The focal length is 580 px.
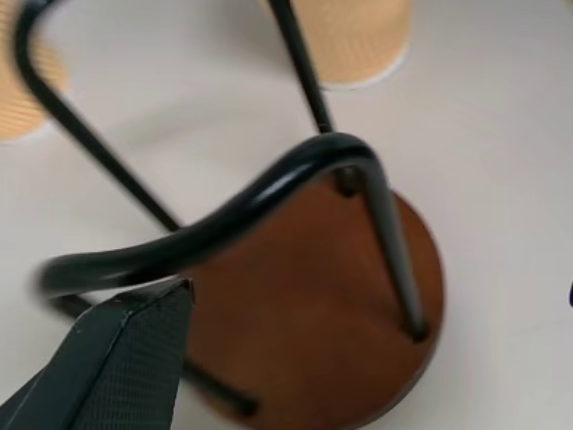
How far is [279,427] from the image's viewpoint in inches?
7.22

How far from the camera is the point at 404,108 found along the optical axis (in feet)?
0.829

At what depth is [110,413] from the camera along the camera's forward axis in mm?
69

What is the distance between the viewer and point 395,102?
0.838 ft

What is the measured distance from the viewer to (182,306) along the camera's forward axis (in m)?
0.099

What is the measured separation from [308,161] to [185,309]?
0.033 m

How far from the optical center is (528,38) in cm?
25.6

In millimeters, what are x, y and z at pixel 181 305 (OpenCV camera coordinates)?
(-18, 15, 98)

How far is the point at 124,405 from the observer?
0.237 ft

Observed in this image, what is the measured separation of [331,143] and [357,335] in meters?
0.106

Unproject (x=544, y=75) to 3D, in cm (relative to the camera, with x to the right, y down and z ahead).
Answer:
(11.1, -6.0, 24.5)

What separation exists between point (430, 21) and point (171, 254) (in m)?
0.224

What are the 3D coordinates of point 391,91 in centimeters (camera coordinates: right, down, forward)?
(4.7, -5.5, 25.9)

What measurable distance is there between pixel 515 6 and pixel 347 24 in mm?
87

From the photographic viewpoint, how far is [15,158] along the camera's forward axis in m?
0.300

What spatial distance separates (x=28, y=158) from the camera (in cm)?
29.7
